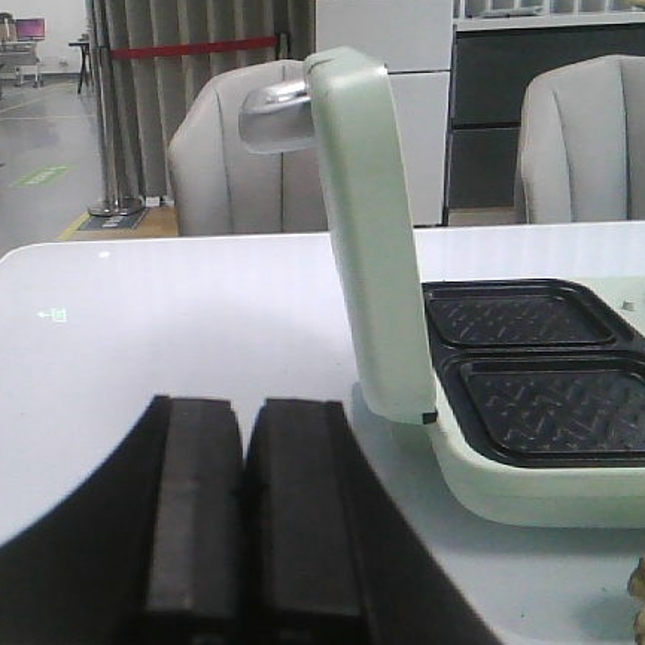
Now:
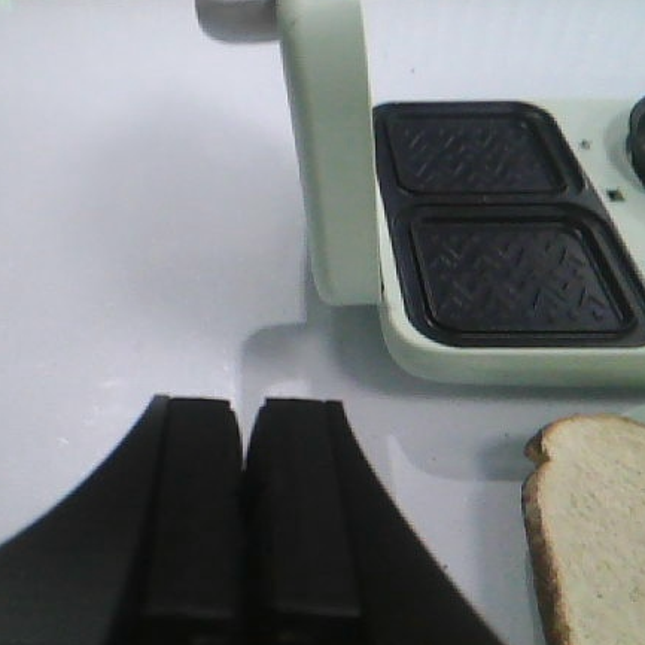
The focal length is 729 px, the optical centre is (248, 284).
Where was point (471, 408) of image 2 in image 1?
[557, 563]
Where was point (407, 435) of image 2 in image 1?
[485, 591]
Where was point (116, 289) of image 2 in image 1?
hidden
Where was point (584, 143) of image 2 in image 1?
[626, 305]
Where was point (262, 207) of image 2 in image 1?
[304, 385]
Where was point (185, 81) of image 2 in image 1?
[226, 293]
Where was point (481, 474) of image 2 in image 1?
[583, 634]
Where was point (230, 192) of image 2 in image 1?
[270, 375]
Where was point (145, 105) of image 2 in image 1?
[187, 311]
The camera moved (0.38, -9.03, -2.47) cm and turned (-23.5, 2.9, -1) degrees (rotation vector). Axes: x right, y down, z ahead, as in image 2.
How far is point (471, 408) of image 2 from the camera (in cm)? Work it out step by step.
In image 1: (557, 563)
Lens distortion: small
Without the rotation = (557, 563) rotated by (23.5, -2.9, 1) degrees = (493, 254)
Shift in y = 254 - 408 = -154 px
Pixels from centre = 254 - 284 = -30 px
Depth = (focal length * move down - pixels from centre * move ahead) / shift = (729 * (-9.03) - (-30) * (-2.47)) / (-154) = (-6582.87 - 74.1) / (-154) = -6656.97 / (-154) = 43.2 cm
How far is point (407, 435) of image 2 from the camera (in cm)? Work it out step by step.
In image 1: (485, 591)
Lens distortion: small
Without the rotation = (485, 591) rotated by (23.5, -2.9, 1) degrees = (425, 277)
Shift in y = 277 - 435 = -158 px
Pixels from centre = 277 - 284 = -7 px
Depth = (focal length * move down - pixels from centre * move ahead) / shift = (729 * (-9.03) - (-7) * (-2.47)) / (-158) = (-6582.87 - 17.29) / (-158) = -6600.16 / (-158) = 41.8 cm
